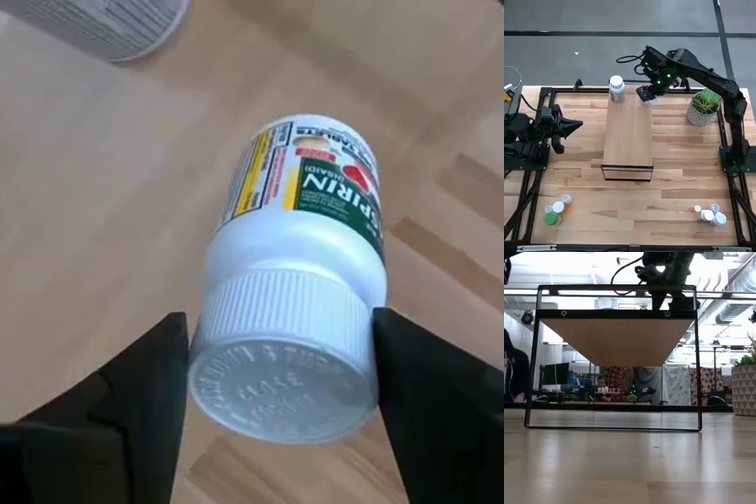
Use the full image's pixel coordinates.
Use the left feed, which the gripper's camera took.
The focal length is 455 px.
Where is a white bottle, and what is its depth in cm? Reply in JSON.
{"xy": [297, 315], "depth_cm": 9.0}
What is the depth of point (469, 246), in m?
0.305
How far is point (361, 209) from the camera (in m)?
0.117
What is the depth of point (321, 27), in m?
0.173
